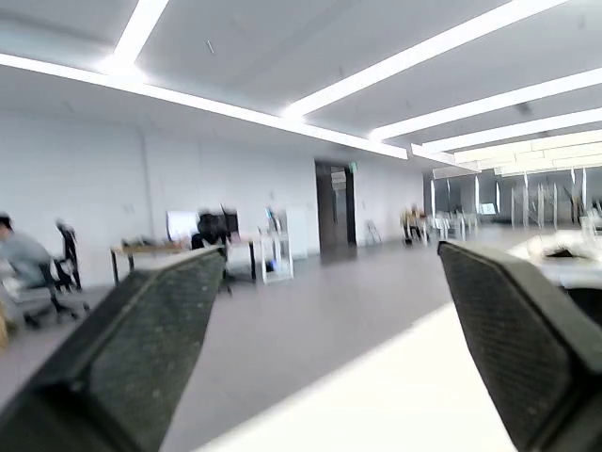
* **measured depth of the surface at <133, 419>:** 5.6cm.
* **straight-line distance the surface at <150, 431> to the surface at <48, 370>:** 2.5cm.
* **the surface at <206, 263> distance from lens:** 8.4cm.
